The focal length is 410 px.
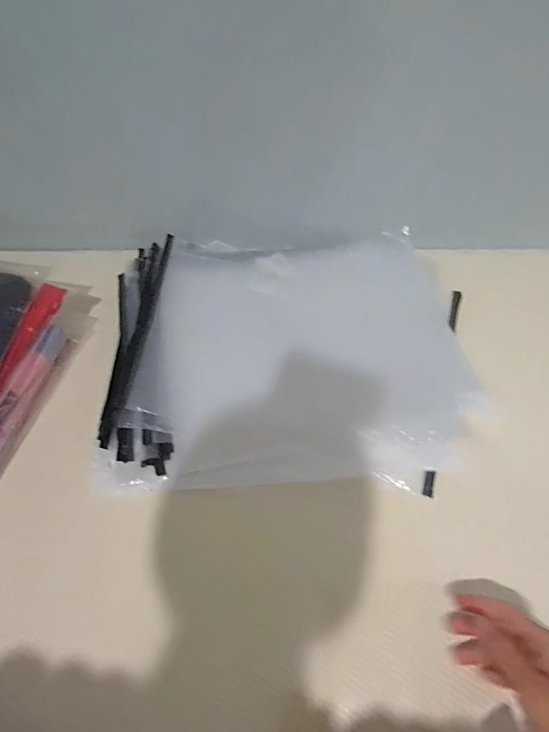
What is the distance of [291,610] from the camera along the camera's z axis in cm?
40.5

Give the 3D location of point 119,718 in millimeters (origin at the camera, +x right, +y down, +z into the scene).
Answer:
(-137, 313, 366)

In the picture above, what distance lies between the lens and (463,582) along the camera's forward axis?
0.41 metres

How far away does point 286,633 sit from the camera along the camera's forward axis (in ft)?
1.29

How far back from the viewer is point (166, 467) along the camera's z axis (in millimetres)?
461

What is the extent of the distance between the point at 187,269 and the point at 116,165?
23.9 centimetres

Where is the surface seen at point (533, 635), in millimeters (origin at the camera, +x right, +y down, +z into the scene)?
(206, 214, 327)

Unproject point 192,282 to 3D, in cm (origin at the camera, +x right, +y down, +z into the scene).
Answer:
(-11.4, -11.6, 57.3)

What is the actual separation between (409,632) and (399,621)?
12 millimetres

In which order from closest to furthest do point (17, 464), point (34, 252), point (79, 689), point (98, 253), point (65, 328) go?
point (79, 689) < point (17, 464) < point (65, 328) < point (34, 252) < point (98, 253)

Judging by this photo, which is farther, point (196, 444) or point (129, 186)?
point (129, 186)

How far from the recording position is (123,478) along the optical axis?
455 mm

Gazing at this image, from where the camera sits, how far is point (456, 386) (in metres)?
0.50

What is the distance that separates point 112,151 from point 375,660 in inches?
29.30

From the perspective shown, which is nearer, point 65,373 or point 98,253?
point 65,373

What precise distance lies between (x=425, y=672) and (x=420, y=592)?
0.211 ft

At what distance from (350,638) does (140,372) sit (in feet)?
1.18

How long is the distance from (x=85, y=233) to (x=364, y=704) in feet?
2.44

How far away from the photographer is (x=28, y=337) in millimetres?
487

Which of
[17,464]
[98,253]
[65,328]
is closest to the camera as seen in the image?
[17,464]

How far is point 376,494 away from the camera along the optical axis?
0.45m

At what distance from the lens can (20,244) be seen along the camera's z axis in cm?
62.9
